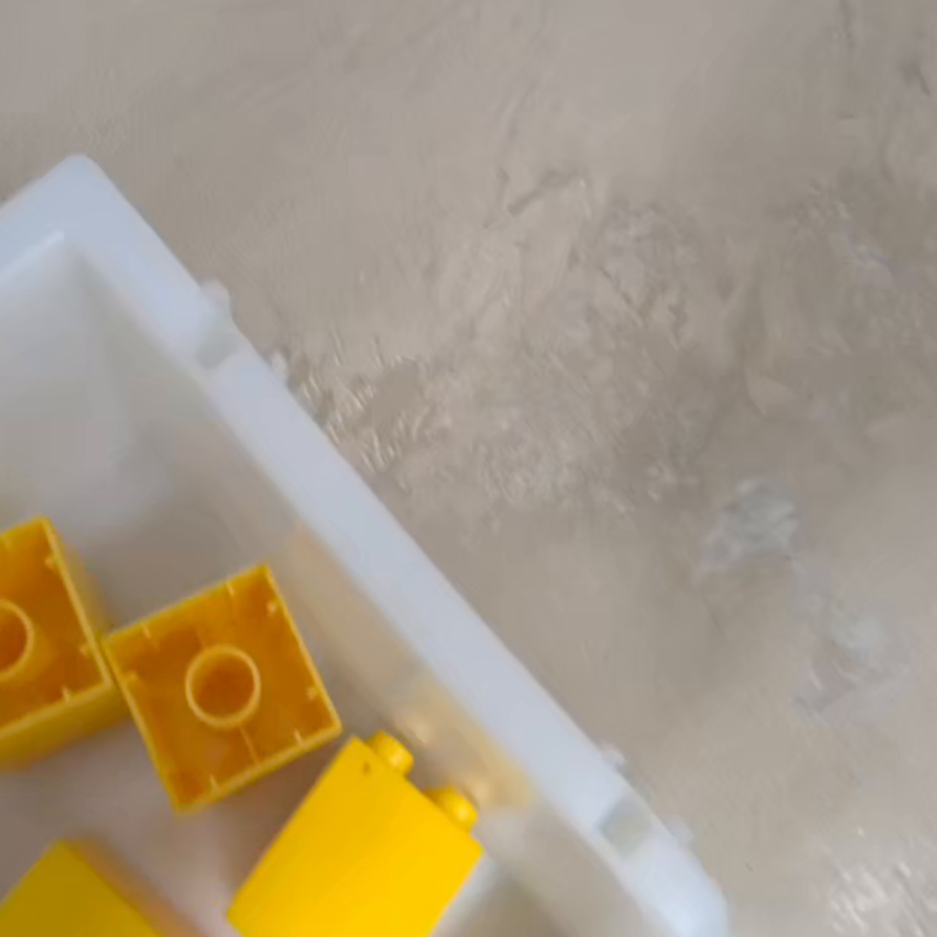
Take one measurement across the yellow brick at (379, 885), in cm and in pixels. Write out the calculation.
True size ~ 3.1 cm
Edge pixels: (288, 819), (434, 925)
Apparent size = sqrt((434 - 288)**2 + (925 - 819)**2) = 180 px
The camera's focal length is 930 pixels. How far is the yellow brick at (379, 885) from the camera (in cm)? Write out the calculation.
Depth = focal length * true size / apparent size = 930 * 3.1 / 180 = 16.0 cm
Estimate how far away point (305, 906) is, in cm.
16.3
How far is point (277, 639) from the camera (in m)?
0.165
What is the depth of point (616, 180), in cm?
23.4
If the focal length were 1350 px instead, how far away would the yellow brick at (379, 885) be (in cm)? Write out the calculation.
Depth = focal length * true size / apparent size = 1350 * 3.1 / 180 = 23.2 cm
